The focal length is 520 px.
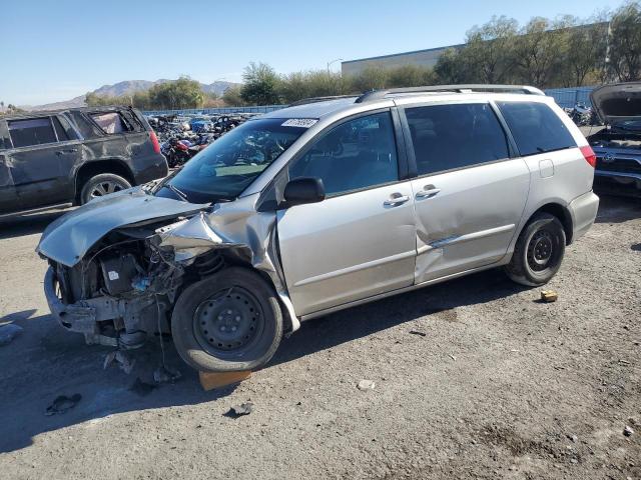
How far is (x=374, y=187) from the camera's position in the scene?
391 cm

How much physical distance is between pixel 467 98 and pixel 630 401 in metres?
2.71

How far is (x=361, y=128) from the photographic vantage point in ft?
13.0

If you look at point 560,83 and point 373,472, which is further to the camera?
point 560,83

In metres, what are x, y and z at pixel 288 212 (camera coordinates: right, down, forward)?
(-0.22, -0.19, 3.57)

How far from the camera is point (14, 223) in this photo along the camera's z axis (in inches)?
380

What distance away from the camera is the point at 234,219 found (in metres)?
3.44

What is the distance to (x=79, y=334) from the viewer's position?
454cm

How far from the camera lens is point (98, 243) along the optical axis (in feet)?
11.4

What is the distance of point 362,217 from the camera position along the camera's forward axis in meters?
3.79

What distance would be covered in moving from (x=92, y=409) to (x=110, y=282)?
84 centimetres

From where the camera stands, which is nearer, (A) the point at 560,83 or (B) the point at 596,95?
(B) the point at 596,95

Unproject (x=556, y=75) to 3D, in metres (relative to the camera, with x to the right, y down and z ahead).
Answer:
(24.32, -16.99, 53.88)

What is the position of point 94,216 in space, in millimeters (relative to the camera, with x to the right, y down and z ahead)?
(-1568, -163, 3627)

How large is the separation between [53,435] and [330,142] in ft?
8.64

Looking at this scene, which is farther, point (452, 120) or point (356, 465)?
point (452, 120)

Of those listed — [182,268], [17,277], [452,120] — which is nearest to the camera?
[182,268]

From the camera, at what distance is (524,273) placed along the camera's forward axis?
4.90 meters

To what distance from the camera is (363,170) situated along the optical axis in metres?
3.93

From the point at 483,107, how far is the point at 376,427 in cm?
299

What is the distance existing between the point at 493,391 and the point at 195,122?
82.0ft

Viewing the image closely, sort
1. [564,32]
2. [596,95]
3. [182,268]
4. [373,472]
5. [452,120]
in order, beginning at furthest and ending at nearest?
[564,32] > [596,95] > [452,120] > [182,268] > [373,472]

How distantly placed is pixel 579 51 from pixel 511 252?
5576cm
